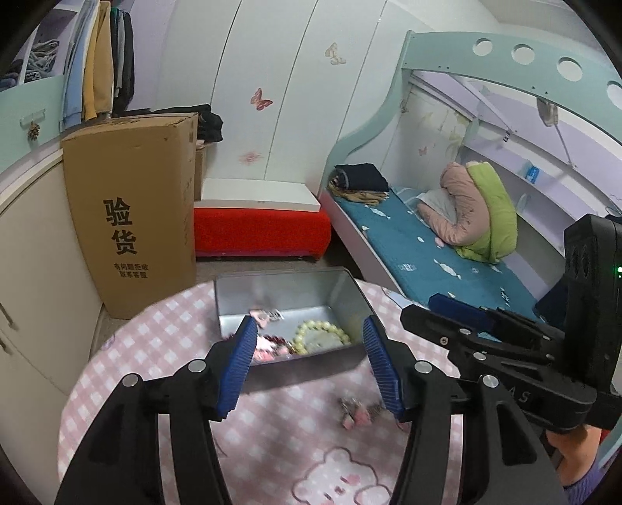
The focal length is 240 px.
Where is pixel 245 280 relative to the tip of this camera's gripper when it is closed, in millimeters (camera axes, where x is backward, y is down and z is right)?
(-96, -16, -64)

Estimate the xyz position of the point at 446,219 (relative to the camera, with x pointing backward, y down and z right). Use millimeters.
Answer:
(-1317, -256, 828)

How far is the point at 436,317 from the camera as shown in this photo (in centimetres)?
13.2

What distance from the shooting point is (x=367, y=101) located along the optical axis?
124.9 centimetres

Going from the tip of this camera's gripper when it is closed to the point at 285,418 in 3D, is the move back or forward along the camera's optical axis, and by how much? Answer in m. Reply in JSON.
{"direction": "forward", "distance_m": 0.054}

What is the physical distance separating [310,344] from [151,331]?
178mm

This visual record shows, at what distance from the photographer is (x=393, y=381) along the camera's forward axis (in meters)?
0.072

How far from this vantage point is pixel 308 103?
1185 millimetres

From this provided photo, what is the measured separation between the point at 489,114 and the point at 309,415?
2286 millimetres

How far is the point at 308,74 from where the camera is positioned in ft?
3.485

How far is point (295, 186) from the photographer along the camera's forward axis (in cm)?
145.6

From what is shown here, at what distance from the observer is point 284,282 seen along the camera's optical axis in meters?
0.247

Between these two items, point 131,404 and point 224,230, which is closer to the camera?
point 131,404

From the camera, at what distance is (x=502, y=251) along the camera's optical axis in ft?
3.775

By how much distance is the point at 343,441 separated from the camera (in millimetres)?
175

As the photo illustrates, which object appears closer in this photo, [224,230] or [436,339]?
[436,339]

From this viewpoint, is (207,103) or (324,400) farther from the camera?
(207,103)

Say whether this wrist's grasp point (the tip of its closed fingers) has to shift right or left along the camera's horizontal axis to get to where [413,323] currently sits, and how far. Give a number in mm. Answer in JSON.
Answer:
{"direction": "right", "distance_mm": 66}

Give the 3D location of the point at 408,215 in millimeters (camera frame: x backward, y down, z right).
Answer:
(-1455, -289, 620)

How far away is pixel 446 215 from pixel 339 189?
0.696 meters

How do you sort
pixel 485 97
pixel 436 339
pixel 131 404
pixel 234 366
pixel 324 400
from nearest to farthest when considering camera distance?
pixel 131 404 < pixel 234 366 < pixel 436 339 < pixel 324 400 < pixel 485 97

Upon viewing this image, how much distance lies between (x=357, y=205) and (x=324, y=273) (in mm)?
1171

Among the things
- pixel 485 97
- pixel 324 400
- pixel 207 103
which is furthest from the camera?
pixel 485 97

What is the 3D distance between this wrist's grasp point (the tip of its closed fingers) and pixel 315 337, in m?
0.139

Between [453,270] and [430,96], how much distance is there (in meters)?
1.260

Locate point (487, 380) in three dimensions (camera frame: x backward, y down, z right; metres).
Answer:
(-0.060, 0.043, 0.062)

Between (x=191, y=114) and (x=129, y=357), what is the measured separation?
815 mm
